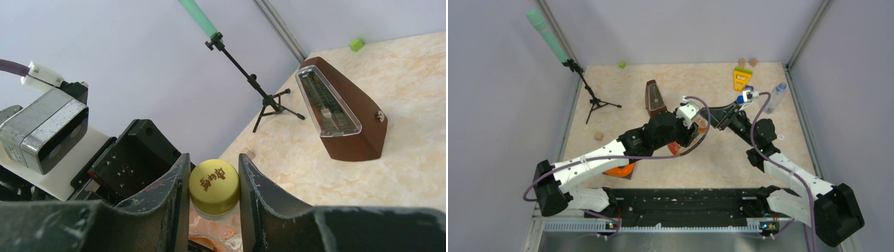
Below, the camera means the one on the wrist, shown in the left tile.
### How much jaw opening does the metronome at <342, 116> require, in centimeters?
10.4

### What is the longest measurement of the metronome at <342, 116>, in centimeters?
20.4

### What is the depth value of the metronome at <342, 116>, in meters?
0.382

